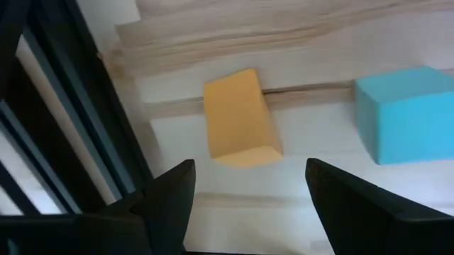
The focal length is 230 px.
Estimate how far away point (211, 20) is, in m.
0.109
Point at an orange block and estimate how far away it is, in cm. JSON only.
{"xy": [240, 116], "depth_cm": 11.2}
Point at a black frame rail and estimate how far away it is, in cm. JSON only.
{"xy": [91, 106], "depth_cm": 13.3}
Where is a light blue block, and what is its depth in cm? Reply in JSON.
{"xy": [407, 112], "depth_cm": 8.6}
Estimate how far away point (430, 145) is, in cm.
9.0
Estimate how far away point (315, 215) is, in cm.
16.3
